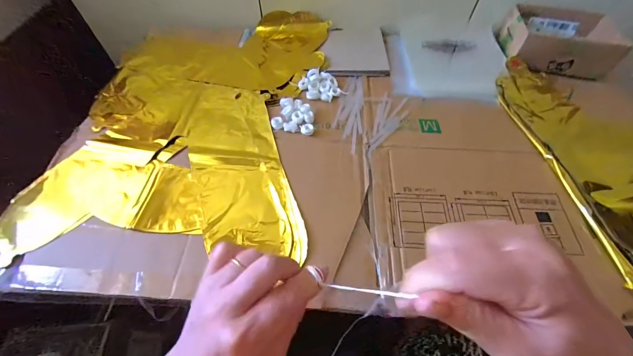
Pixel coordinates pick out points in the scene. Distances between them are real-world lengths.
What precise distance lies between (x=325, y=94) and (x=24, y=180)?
48.0 cm

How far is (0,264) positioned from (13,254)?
0.015 metres

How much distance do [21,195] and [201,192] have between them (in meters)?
0.245

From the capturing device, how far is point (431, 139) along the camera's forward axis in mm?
472

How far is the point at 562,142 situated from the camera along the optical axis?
457 mm

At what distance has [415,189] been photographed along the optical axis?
41.7 cm

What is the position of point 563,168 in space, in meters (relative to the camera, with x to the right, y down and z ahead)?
(0.373, -0.014, 0.430)

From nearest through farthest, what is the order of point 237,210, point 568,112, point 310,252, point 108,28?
point 310,252 < point 237,210 < point 568,112 < point 108,28

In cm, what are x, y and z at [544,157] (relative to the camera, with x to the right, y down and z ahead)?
(35.6, -3.2, 44.5)

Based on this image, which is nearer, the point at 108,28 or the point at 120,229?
the point at 120,229

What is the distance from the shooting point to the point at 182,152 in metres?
0.449

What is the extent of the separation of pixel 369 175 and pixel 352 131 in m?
0.089

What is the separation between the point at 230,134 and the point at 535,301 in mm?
434

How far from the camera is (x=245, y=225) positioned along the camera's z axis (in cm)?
38.5

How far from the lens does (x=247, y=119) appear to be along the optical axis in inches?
19.07

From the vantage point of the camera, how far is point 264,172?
16.83 inches

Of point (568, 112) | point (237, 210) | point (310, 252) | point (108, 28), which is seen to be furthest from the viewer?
point (108, 28)

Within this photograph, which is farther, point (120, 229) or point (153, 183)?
point (153, 183)

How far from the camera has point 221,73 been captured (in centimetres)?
55.4

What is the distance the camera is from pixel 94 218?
38.9 centimetres

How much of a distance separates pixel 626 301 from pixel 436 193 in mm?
249

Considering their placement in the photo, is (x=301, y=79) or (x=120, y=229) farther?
(x=301, y=79)

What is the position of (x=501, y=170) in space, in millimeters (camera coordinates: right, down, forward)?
(279, -11, 430)
